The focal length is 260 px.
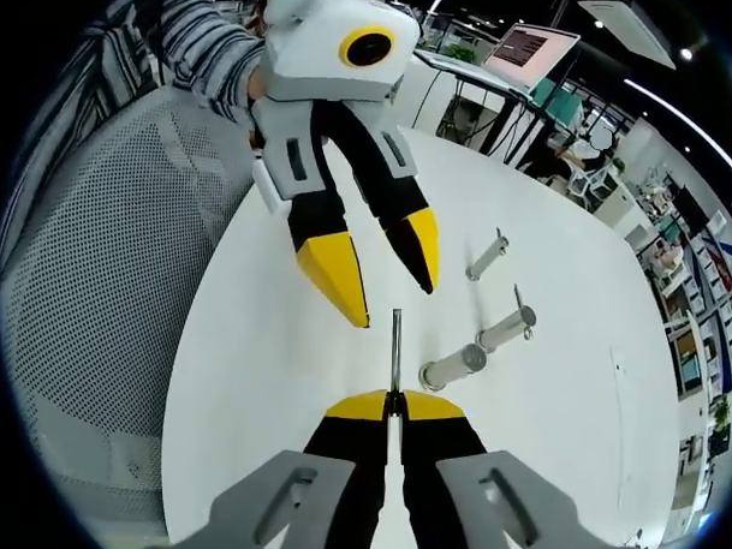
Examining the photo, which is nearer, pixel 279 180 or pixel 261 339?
pixel 279 180

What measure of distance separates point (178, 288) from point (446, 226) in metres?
0.310

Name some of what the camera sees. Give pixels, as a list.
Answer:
- cotter pin (396, 345)

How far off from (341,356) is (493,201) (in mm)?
346

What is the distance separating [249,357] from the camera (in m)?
0.173

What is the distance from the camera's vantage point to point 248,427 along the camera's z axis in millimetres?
144

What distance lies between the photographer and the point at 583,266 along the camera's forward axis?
0.355 meters

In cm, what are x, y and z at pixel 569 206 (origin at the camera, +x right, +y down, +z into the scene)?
(52.6, -18.4, 48.8)

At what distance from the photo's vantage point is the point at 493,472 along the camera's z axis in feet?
0.140

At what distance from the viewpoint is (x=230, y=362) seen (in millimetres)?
167

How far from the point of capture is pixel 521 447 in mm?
166

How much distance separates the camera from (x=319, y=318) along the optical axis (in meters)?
0.204

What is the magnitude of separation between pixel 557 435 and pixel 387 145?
0.320 m

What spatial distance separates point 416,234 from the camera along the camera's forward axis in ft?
0.436

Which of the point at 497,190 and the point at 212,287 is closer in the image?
the point at 212,287

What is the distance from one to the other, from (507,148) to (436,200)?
1.801 metres

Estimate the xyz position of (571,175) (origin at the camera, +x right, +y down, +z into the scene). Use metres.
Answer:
(1.821, -0.905, 1.591)

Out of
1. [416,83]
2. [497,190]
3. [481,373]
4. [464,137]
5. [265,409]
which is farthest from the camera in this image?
[464,137]
